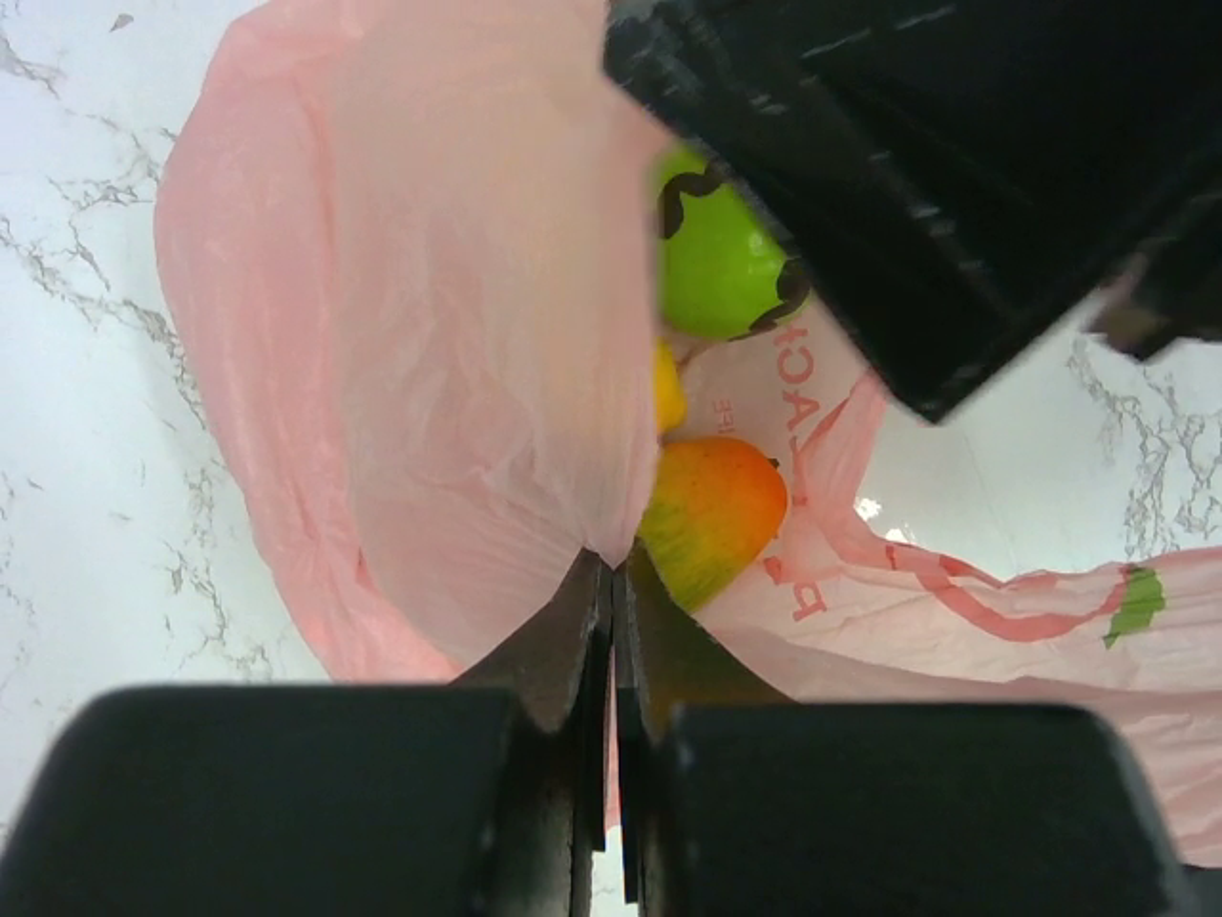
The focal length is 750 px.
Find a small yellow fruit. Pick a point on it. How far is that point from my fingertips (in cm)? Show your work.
Where the fingertips would meet: at (613, 555), depth ≈ 14.9 cm
Small yellow fruit: at (673, 419), depth ≈ 30.9 cm
Forward = object depth - fingertip depth = 30.9 - 14.9 = 16.0 cm
Right of the fingertips ≈ 2.3 cm
Down from the fingertips ≈ -3.6 cm
Distance = √(forward² + right² + down²) = √(16.0² + 2.3² + (-3.6)²) = 16.6 cm
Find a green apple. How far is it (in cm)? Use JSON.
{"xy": [732, 285], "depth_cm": 26.6}
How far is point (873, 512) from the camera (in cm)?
33.8
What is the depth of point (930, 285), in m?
0.10
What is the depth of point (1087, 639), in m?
0.33
